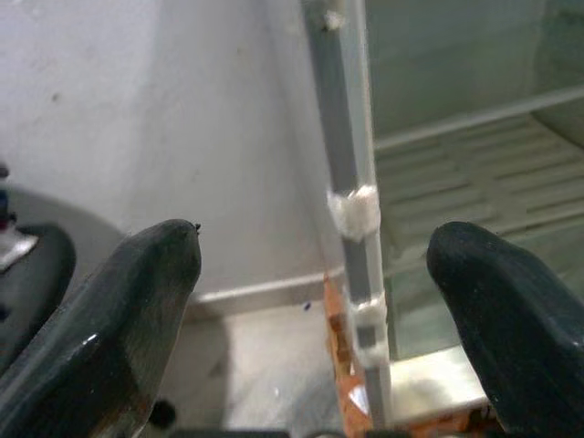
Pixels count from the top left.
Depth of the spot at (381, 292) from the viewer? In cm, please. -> Approximately 34 centimetres
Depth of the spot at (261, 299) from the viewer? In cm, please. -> Approximately 98 centimetres
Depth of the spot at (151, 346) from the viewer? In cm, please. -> Approximately 7 centimetres
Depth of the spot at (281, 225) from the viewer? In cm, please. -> Approximately 86 centimetres
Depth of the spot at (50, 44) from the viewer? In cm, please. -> Approximately 60 centimetres
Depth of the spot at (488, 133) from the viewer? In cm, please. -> Approximately 60 centimetres
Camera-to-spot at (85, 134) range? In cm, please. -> Approximately 70 centimetres
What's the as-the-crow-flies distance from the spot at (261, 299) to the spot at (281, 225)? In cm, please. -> Approximately 24 centimetres
